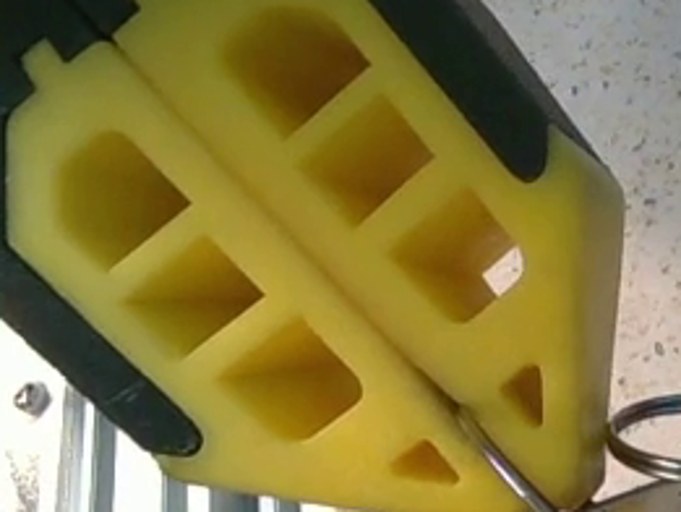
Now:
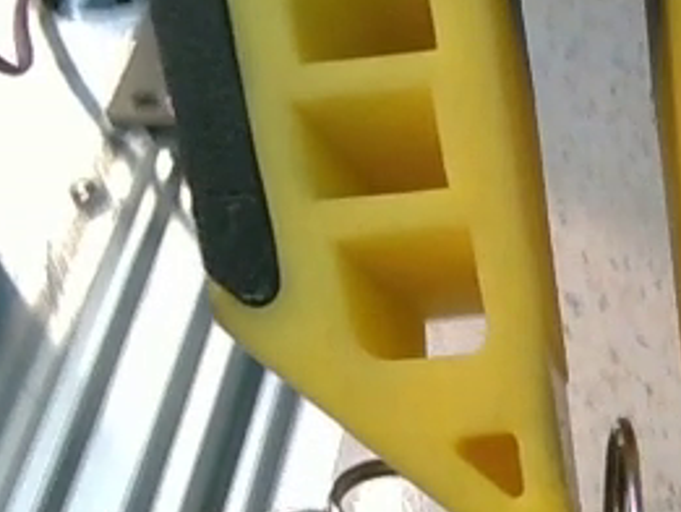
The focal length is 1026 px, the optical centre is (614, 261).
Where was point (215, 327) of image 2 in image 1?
[182, 482]
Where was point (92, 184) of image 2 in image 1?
[29, 384]
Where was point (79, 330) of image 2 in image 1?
out of view
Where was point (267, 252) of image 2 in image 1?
moved
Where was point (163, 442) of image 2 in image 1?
out of view
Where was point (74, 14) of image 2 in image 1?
out of view
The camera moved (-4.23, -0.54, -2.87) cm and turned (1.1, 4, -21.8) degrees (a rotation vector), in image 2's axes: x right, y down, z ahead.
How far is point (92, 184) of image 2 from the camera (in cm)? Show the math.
Same point in image 1: (29, 384)
Lens distortion: small
With the camera's turn undone = (29, 384) rotated by (-1.1, -4, 21.8) degrees = (-77, 159)
Parallax in x = -77 - 92 = -169 px
Pixels from centre = -77 - 614 = -691 px
Depth = (focal length * move right - pixels from centre * move ahead) / parallax = (1026 * (-4.23) - (-691) * (-2.87)) / (-169) = (-4339.98 - 1983.17) / (-169) = -6323.15 / (-169) = 37.4 cm
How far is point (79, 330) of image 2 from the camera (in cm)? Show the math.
Same point in image 1: out of view, so can't triangulate
Depth: about 35.1 cm
